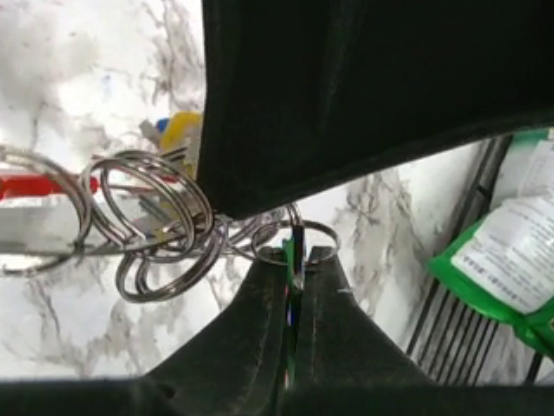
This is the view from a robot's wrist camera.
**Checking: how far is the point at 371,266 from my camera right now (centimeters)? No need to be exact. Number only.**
50

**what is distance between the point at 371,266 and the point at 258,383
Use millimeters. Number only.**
424

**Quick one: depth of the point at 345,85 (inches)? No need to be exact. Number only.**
5

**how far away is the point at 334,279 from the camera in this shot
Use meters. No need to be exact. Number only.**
0.12

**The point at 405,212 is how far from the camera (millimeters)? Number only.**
507

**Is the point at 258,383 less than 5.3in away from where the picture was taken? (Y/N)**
Y

